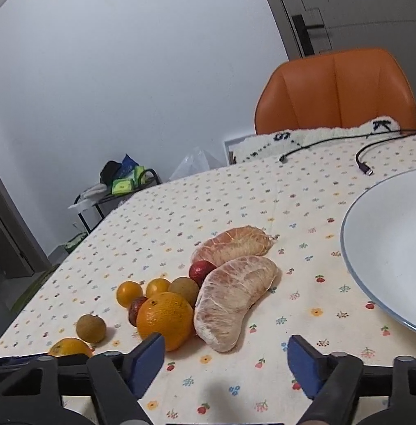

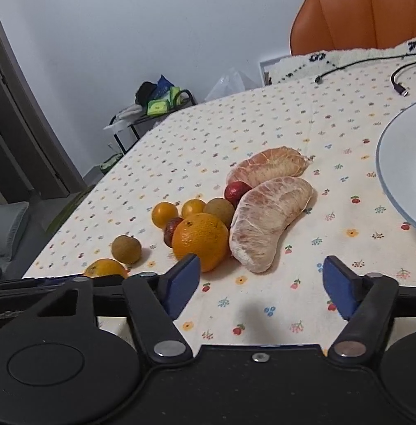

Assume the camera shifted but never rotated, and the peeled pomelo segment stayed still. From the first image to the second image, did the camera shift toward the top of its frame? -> no
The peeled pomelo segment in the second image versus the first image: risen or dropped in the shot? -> risen
